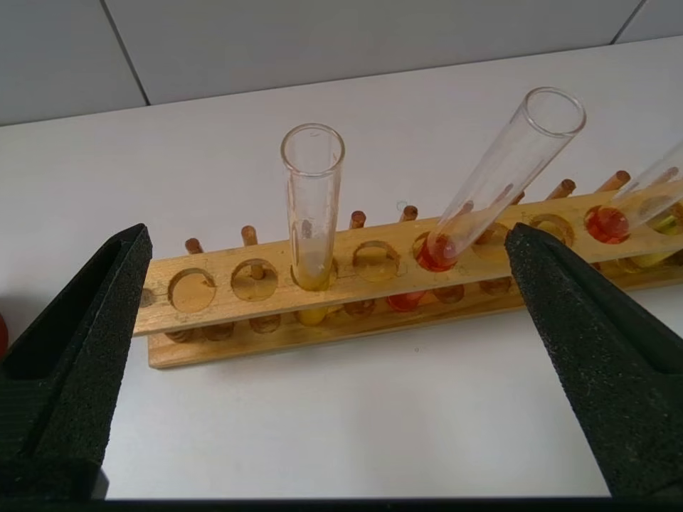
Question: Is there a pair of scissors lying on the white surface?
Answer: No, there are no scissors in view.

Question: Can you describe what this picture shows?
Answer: Two dark gripper fingers frame a wooden rack on a white surface, holding clear glass test tubes with yellow and red liquid at the bottom, some of them leaning over.

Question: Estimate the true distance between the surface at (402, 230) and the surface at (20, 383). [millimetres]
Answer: 191

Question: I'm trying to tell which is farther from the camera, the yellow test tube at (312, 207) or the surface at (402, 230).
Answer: surface at (402, 230)

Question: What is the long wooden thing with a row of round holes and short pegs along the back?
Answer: It is a wooden test tube rack.

